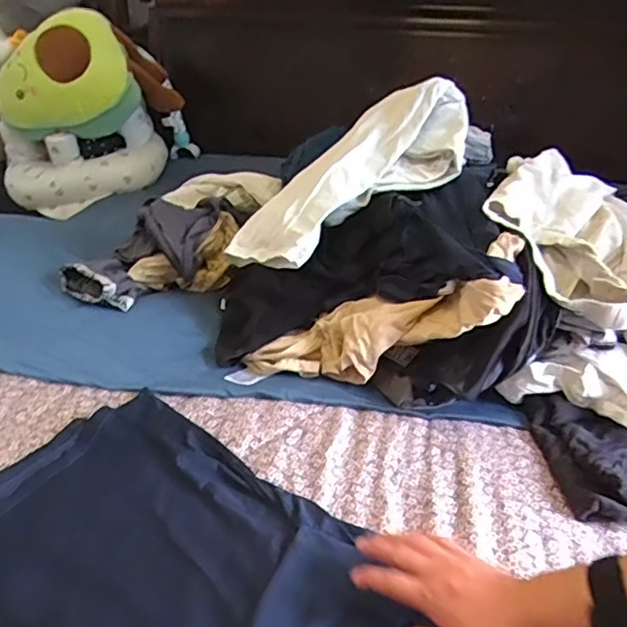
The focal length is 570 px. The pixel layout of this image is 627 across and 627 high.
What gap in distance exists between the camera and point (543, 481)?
67.8 centimetres

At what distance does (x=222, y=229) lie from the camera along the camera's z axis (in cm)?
101.3

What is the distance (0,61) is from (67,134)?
0.839 feet

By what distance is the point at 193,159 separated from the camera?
1.768 metres

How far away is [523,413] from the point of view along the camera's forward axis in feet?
2.520

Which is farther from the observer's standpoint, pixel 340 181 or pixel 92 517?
pixel 340 181

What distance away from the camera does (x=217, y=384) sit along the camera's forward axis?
0.805 meters

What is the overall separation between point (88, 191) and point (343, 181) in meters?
0.917

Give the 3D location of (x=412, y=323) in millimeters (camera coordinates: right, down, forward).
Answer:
(133, 14, 770)

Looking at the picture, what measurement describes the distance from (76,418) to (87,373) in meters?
0.092

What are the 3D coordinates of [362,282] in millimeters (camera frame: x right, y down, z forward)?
(73, -46, 839)

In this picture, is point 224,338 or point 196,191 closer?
point 224,338

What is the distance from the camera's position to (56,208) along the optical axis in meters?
1.568

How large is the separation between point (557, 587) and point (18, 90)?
156.2 cm

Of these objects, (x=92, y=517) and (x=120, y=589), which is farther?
(x=92, y=517)

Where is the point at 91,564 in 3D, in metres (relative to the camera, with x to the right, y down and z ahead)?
(-0.218, 0.246, 0.559)

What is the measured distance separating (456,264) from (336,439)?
0.276m

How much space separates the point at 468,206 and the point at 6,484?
70.6 cm

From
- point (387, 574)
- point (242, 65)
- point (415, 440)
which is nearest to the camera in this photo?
point (387, 574)

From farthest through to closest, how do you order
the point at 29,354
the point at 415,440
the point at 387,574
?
the point at 29,354 > the point at 415,440 > the point at 387,574

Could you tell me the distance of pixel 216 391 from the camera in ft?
2.611

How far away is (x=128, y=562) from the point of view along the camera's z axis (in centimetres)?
56.0

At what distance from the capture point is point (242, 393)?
789 mm
